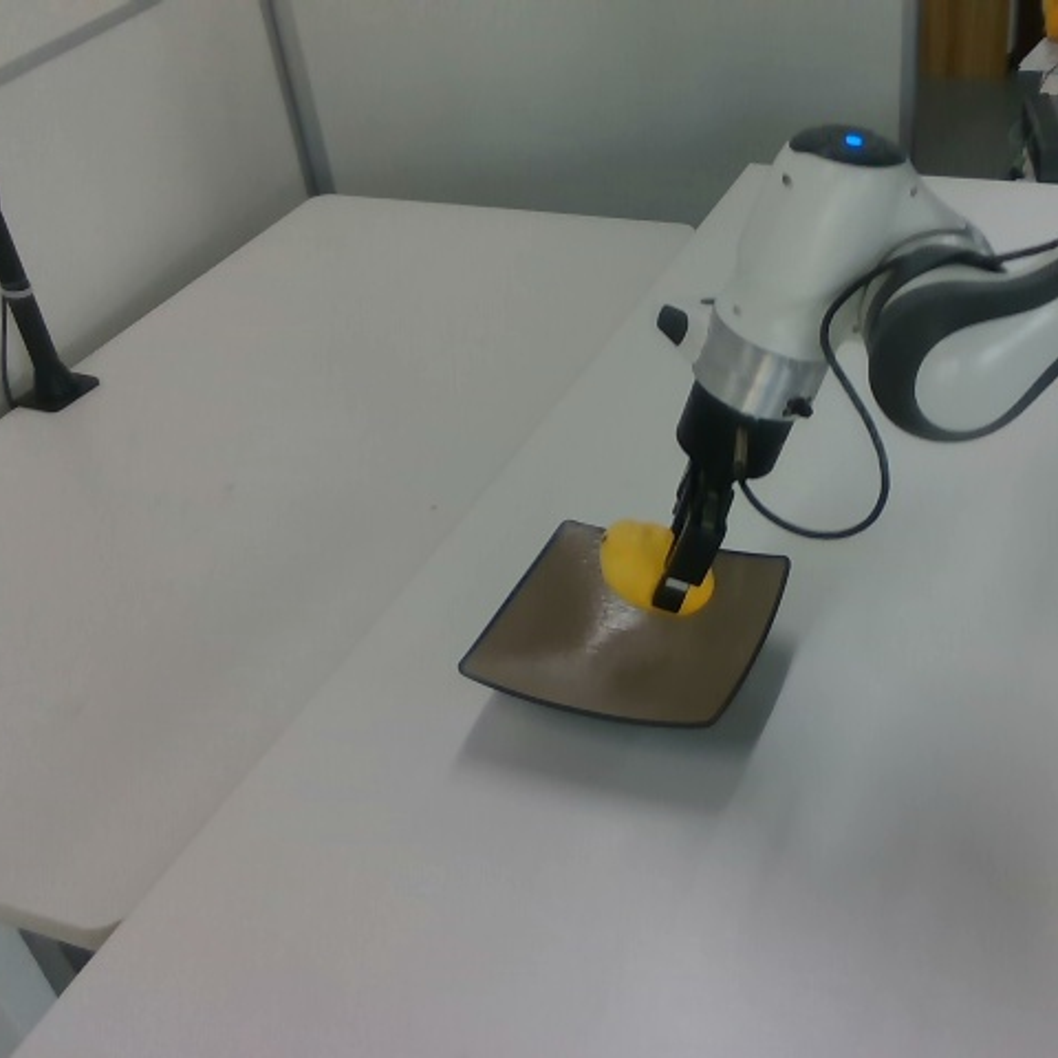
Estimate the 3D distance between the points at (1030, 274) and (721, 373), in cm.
20.7
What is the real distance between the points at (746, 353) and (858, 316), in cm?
7.8
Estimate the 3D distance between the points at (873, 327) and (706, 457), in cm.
15.4
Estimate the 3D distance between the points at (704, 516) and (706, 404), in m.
0.08
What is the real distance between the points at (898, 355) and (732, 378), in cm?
12.9
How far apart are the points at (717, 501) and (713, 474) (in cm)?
2.0
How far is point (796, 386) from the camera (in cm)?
87.2
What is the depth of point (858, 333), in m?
0.88
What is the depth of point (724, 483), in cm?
91.9
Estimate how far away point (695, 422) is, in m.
0.91
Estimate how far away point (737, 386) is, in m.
0.87
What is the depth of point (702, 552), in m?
0.92
